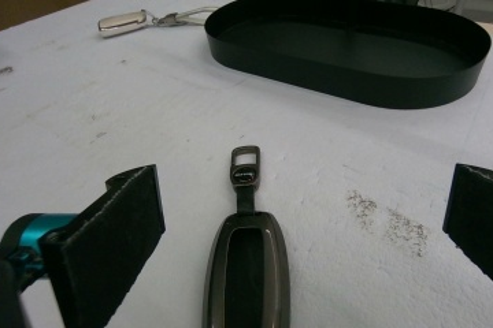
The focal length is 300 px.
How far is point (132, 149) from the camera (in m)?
0.239
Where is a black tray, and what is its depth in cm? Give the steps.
Pixel: (386, 55)
Endpoints: (207, 32), (480, 66)
Apparent size = sqrt((480 - 207)^2 + (66 - 32)^2) = 275 px
Real size ≈ 28.6 cm
Depth = focal length * real size / apparent size = 300 * 28.6 / 275 = 31.2 cm
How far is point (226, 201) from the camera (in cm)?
19.4
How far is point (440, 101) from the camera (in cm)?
24.0
